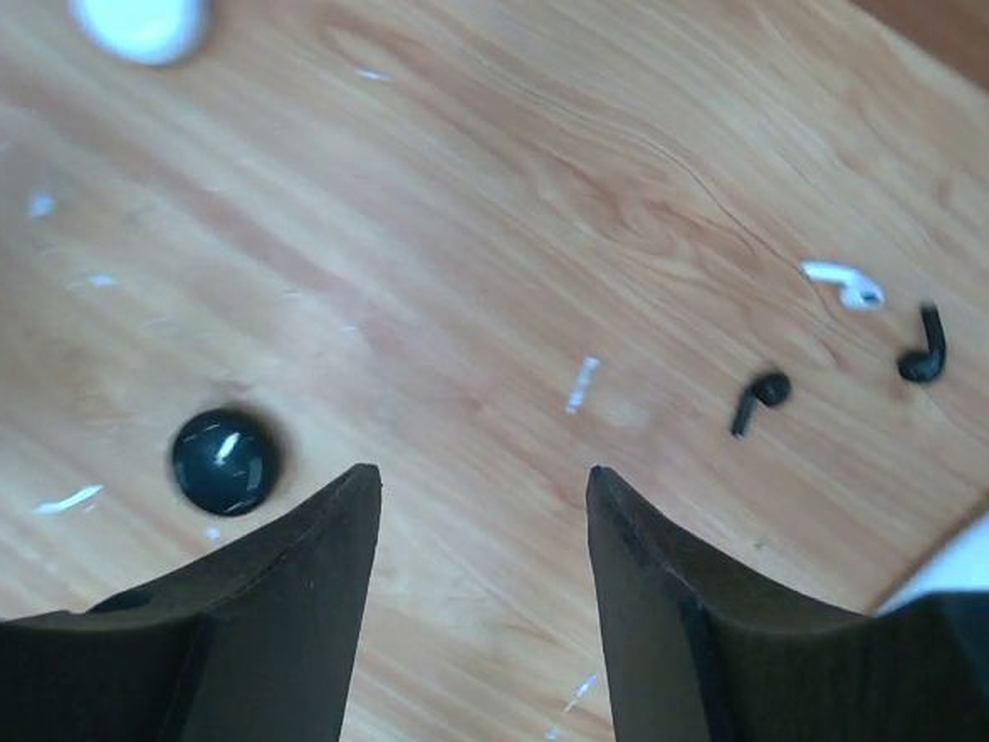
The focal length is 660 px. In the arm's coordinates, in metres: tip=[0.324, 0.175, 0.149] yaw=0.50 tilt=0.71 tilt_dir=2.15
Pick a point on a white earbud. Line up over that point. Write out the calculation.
White earbud: at (843, 282)
Going straight down, the gripper lands at: (516, 393)
Gap right in the image ≈ 0.135 m
Gap up in the image ≈ 0.049 m
Image right, in the arm's axes = (cos(yaw), sin(yaw)) = (cos(0.50), sin(0.50)) = (0.878, 0.479)
Image up, in the arm's axes = (-sin(yaw), cos(yaw)) = (-0.479, 0.878)
Move = gap right × image right + gap up × image up = 0.135 × (0.878, 0.479) + 0.049 × (-0.479, 0.878) = (0.095, 0.108) m
Goal = tip + move = (0.324, 0.175) + (0.095, 0.108) = (0.419, 0.283) m
Distance to move = √(0.095² + 0.108²) = 0.144 m
Lined up already (within 0.02 m)? 0.144 ≥ 0.02, so no
